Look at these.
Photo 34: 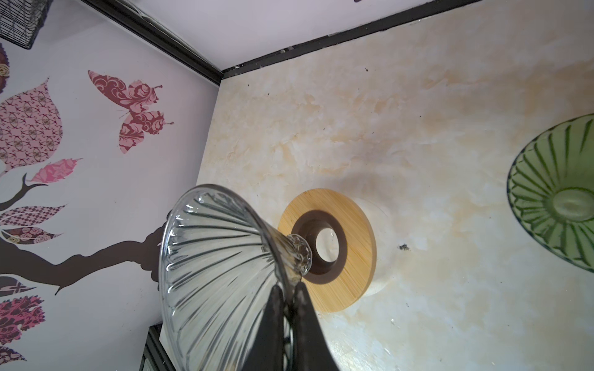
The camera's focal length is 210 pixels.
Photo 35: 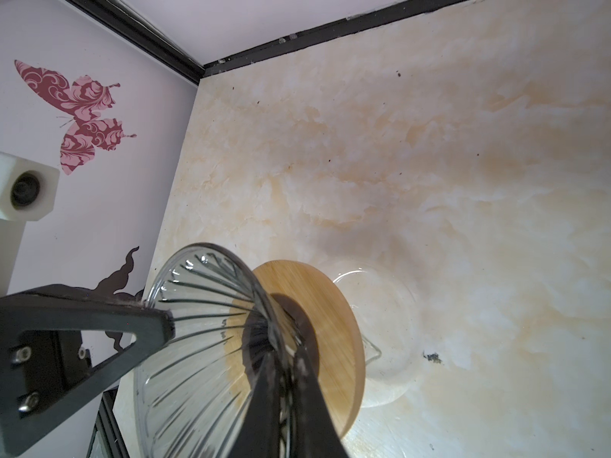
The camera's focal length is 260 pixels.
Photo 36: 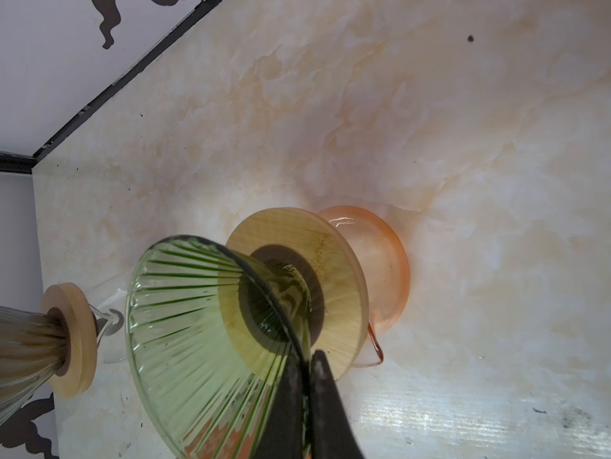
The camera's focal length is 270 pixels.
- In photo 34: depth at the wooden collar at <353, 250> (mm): 169
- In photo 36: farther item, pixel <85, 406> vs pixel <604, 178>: pixel <85, 406>
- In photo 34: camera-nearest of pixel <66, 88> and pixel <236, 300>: pixel <236, 300>
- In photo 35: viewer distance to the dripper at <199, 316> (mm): 143
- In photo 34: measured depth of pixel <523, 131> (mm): 207
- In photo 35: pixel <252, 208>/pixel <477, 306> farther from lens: pixel <252, 208>
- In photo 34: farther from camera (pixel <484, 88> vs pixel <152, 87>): pixel <152, 87>
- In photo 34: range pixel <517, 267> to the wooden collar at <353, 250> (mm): 164
